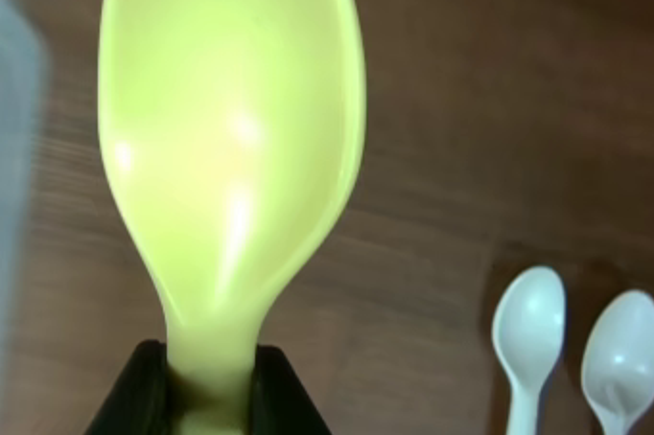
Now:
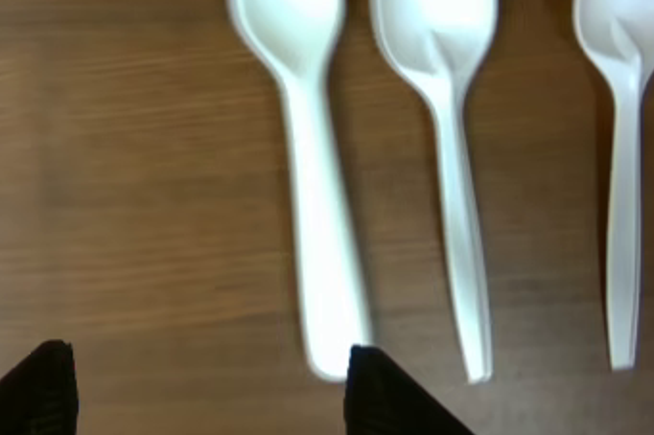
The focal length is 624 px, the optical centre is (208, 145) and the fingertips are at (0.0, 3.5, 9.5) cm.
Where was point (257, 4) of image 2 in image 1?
[510, 335]
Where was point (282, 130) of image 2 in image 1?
[504, 419]
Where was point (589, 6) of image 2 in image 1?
out of view
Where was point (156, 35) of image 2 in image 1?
[431, 328]
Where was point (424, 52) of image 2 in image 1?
[606, 395]
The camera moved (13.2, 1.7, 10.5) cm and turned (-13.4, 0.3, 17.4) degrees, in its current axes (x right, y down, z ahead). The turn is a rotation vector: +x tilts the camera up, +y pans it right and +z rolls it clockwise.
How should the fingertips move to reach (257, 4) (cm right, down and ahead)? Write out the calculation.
In image 1: (510, 335)
Lens distortion: small
Without the rotation = (510, 335) rotated by (13.4, -0.3, -17.4) degrees = (519, 91)
Parallax in x = 519 − 257 = 262 px
Pixels from centre = 519 − 208 = 311 px
Depth = (focal length × move right − pixels from centre × move ahead) ÷ parallax = (624 × 13.2 − 311 × 10.5) ÷ 262 = (8236.8 − 3265.5) ÷ 262 = 4971.3 ÷ 262 = 19.0 cm
Right of the camera = (x − centre x) × depth ÷ focal length = (257 − 208) × 19.0 ÷ 624 = 1.5 cm
Down from the camera = (y − centre y) × depth ÷ focal length = (4 − 145) × 19.0 ÷ 624 = -4.3 cm
Offset = (right, down, depth) − fingertips = (1.5, -4.3, 19.0) − (0.0, 3.5, 9.5) = (1.5, -7.8, 9.5) cm
Between the fingers? no
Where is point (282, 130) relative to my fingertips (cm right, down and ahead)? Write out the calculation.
In image 1: (504, 419)
Lens distortion: small
Without the rotation = (504, 419) rotated by (13.4, -0.3, -17.4) degrees = (528, 168)
Parallax in x = 528 − 282 = 246 px
Pixels from centre = 528 − 208 = 320 px
Depth = (focal length × move right − pixels from centre × move ahead) ÷ parallax = (624 × 13.2 − 320 × 10.5) ÷ 246 = (8236.8 − 3360) ÷ 246 = 4876.8 ÷ 246 = 19.8 cm
Right of the camera = (x − centre x) × depth ÷ focal length = (282 − 208) × 19.8 ÷ 624 = 2.3 cm
Down from the camera = (y − centre y) × depth ÷ focal length = (130 − 145) × 19.8 ÷ 624 = -0.5 cm
Offset = (right, down, depth) − fingertips = (2.3, -0.5, 19.8) − (0.0, 3.5, 9.5) = (2.3, -4.0, 10.3) cm
Between the fingers? no
